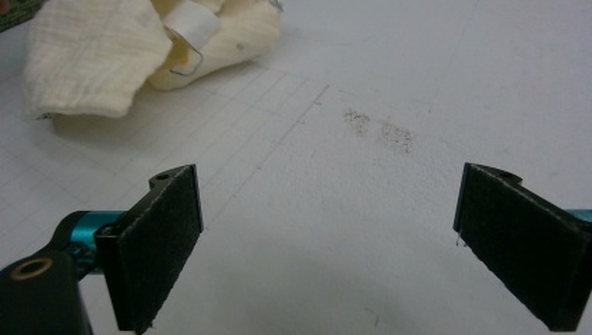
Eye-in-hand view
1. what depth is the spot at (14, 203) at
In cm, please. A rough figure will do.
Approximately 18 cm.
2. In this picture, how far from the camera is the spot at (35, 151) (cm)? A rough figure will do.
Estimated at 21 cm.
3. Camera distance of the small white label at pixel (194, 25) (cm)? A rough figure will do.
Depth: 22 cm.
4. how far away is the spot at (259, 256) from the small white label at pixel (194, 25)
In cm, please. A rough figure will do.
I get 17 cm.
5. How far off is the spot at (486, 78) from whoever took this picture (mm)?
About 228 mm from the camera.
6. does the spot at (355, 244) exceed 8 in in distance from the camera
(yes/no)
No.
